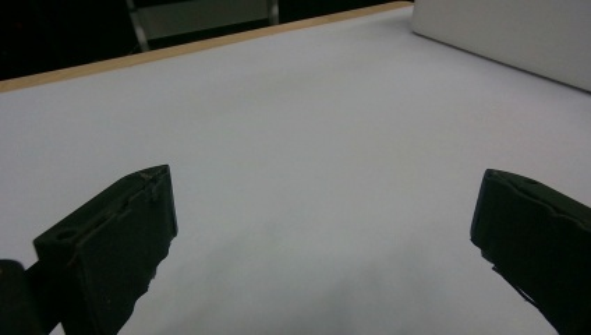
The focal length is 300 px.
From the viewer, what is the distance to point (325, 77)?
1.112 feet

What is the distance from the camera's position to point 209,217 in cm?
19.1

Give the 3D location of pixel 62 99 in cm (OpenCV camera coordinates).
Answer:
(-23.4, -6.8, 30.2)

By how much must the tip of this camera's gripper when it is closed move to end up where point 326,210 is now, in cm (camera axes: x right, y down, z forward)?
(1.0, 2.1, 8.2)

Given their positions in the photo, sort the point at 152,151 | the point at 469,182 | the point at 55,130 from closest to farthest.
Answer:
the point at 469,182 → the point at 152,151 → the point at 55,130

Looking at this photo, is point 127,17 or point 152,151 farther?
point 127,17

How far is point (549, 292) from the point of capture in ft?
0.23

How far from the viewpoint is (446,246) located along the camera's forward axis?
0.573ft

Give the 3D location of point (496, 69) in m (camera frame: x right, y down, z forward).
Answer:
(0.240, -0.116, 0.355)

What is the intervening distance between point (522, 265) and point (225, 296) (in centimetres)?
12.6

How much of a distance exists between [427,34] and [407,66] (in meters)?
0.11

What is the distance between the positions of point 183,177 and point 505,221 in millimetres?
193

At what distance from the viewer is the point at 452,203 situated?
0.20 meters

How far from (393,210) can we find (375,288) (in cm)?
5.7

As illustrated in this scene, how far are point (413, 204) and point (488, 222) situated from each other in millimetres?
117

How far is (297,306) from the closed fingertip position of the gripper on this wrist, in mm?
72

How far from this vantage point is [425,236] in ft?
0.59

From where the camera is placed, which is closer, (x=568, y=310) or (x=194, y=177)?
(x=568, y=310)

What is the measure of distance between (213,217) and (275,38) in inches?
12.75

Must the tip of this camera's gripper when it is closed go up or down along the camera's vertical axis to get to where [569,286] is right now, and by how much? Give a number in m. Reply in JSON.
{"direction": "down", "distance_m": 0.019}

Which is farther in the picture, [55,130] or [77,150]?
[55,130]

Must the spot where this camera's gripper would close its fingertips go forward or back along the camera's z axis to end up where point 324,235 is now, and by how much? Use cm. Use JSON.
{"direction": "forward", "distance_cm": 6.8}

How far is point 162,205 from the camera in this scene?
82 mm

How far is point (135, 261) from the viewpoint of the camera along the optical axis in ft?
0.23

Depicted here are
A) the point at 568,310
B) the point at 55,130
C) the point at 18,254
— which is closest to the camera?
the point at 568,310

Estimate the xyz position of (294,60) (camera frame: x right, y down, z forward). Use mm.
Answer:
(1, -131, 372)

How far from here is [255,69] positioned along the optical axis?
0.35 metres
